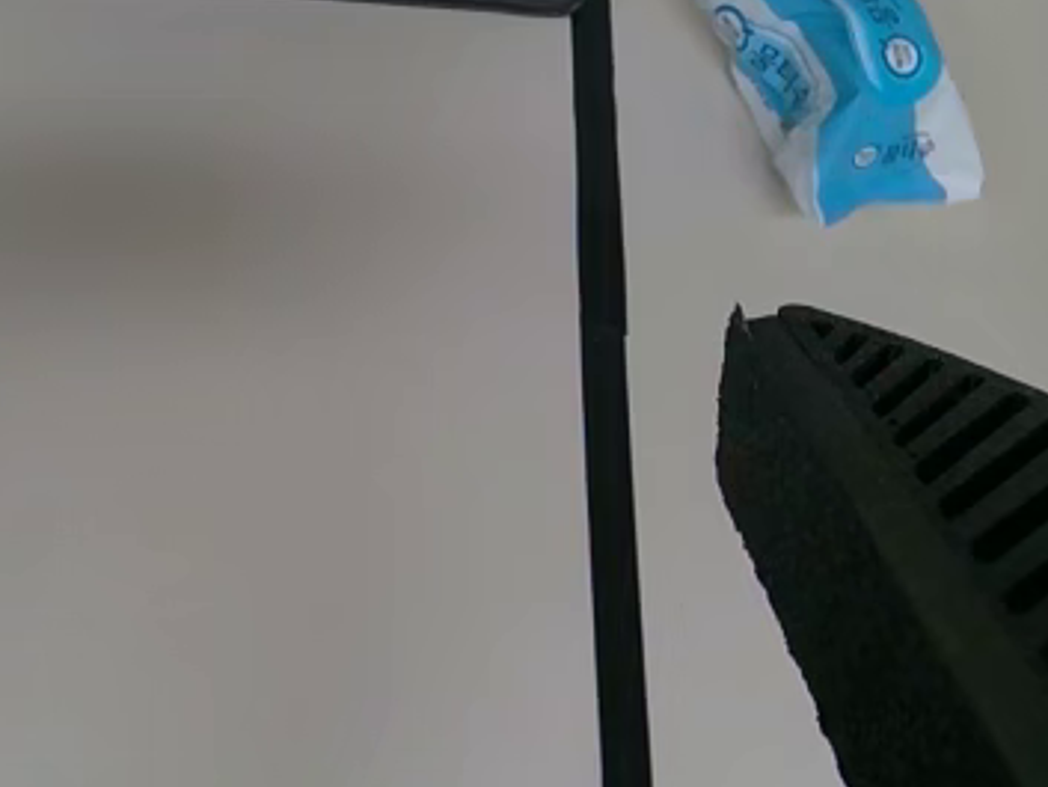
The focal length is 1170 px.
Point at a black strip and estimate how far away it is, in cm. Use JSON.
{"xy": [598, 158], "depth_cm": 50.6}
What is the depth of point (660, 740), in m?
0.406
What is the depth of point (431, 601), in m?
0.420
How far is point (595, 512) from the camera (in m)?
0.440
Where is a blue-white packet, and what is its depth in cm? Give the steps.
Position in the image: (841, 78)
Endpoints: (751, 110), (931, 31)
Apparent size = sqrt((931 - 751)^2 + (110 - 31)^2) = 197 px
Actual size ≈ 8.1 cm
Depth = focal length * actual size / apparent size = 1170 * 8.1 / 197 = 48.1 cm
